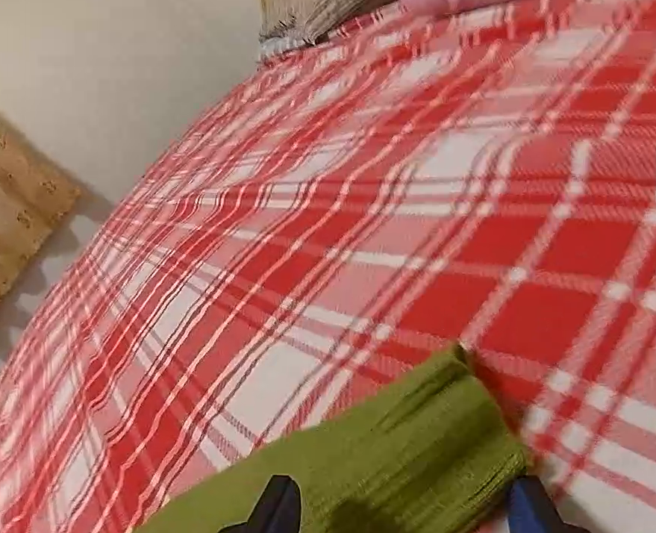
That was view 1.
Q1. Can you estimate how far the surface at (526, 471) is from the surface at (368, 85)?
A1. 0.445 m

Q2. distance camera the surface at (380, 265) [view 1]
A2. 0.232 m

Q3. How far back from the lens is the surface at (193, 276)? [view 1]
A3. 0.382 m

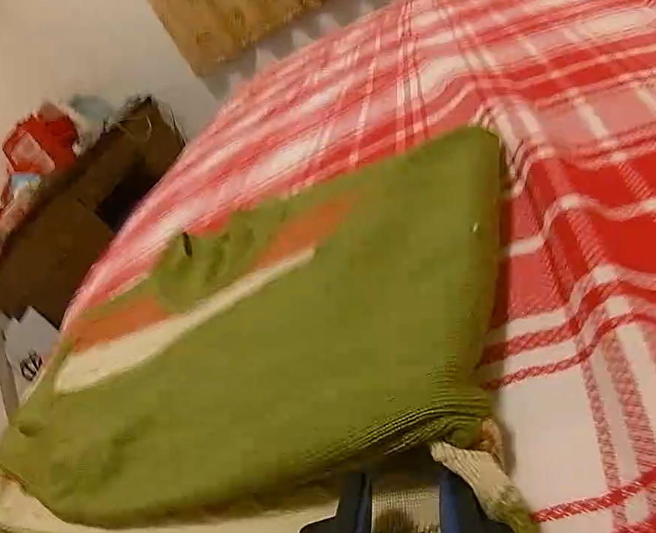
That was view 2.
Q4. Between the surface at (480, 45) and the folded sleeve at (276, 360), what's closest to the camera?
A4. the folded sleeve at (276, 360)

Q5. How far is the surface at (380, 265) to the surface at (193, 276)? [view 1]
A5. 0.206 m

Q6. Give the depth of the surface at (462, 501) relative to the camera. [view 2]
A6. 0.092 m

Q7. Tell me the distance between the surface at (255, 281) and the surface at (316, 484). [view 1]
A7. 0.178 m

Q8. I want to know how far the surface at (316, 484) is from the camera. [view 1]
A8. 0.143 m

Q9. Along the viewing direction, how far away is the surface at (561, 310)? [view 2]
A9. 0.147 m

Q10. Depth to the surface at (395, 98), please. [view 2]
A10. 0.395 m

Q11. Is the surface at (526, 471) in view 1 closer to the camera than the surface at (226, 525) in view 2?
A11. yep

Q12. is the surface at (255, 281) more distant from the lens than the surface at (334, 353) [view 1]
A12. yep

